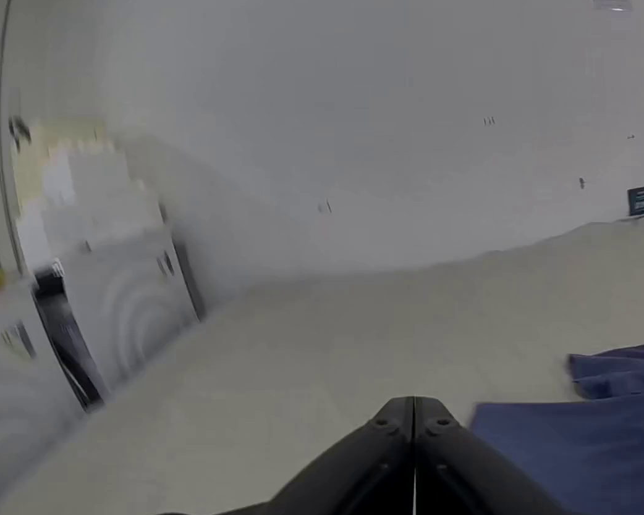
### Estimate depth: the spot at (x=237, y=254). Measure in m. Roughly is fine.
1.41 metres.

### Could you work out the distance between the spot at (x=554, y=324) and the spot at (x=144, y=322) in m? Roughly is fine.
1.14 metres.

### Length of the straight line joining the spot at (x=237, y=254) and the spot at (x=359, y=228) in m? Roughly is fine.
0.50 metres.

